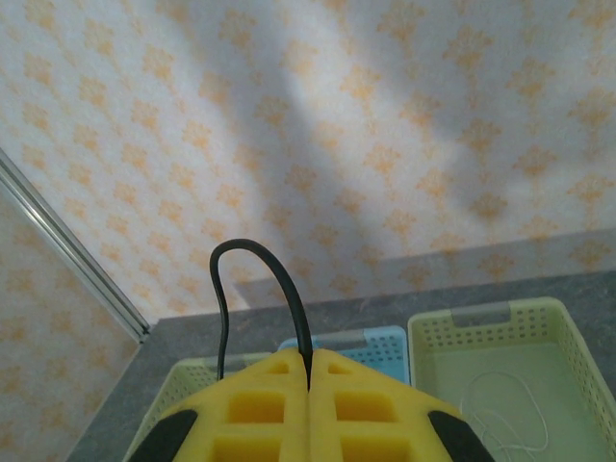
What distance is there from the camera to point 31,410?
0.727 m

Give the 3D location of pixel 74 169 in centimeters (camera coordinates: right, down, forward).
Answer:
(-46.5, -11.4, 73.0)

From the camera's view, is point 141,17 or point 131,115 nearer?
point 141,17

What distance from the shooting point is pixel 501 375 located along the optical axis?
0.534 meters

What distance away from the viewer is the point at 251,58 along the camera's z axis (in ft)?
1.779

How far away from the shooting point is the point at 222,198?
703 millimetres

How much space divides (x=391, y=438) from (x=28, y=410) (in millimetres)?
927

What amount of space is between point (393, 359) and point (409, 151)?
326 mm

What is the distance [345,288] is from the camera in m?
0.772

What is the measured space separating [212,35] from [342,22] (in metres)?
0.187

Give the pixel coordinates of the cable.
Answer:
[258,249]

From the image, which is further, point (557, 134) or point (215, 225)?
point (215, 225)

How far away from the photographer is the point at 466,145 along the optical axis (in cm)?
55.5

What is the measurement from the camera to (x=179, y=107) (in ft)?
2.001

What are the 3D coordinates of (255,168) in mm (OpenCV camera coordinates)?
(-97, -102, 650)

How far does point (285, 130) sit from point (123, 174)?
0.342m

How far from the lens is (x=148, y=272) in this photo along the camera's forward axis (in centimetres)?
86.9

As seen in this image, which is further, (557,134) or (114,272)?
(114,272)
